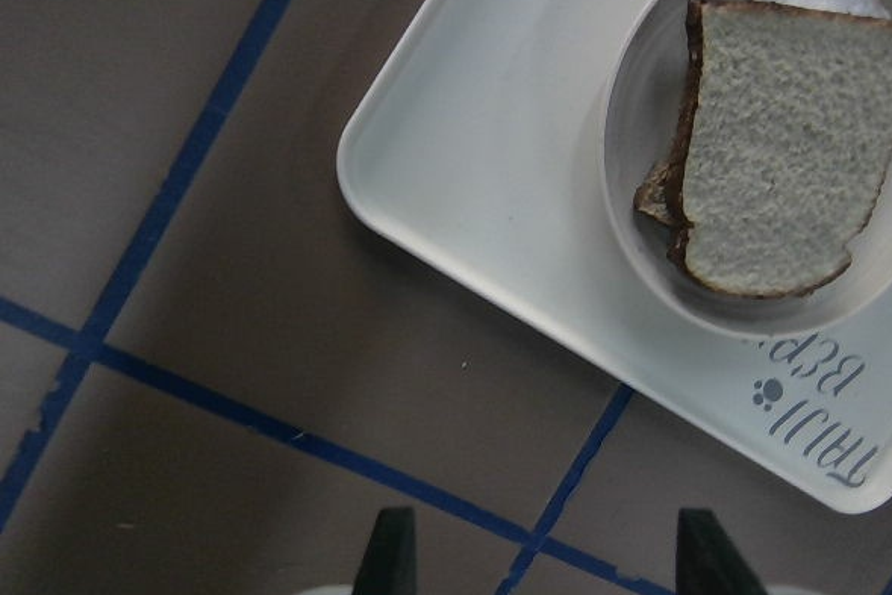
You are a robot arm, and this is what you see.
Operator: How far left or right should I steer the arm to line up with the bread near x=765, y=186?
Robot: 0.109 meters right
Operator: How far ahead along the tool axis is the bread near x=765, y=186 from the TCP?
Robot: ~0.162 meters
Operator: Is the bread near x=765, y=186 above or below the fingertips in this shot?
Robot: above
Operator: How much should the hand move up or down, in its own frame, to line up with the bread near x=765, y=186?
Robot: 0.088 meters up
